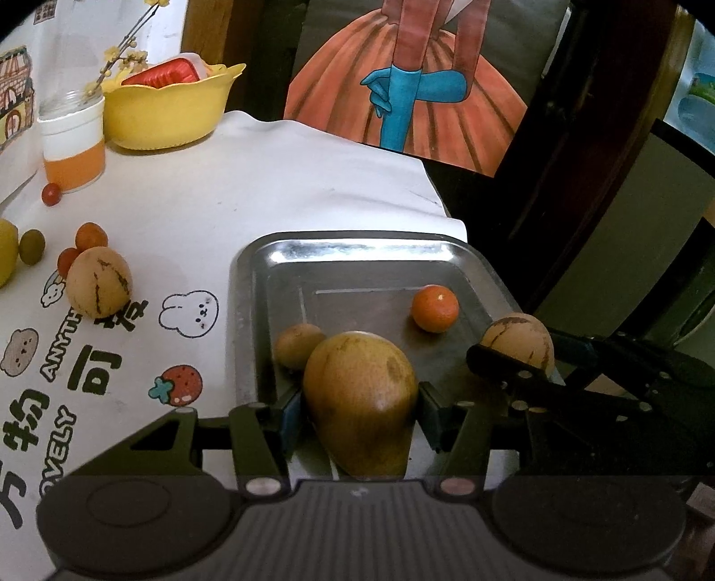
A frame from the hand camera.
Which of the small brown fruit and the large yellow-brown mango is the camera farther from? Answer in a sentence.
That's the small brown fruit.
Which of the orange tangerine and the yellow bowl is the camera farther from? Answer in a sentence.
That's the yellow bowl.
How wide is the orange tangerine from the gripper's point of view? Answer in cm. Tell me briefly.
3.3 cm or so.
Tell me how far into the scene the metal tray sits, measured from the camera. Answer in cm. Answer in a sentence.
That's 26.4 cm.
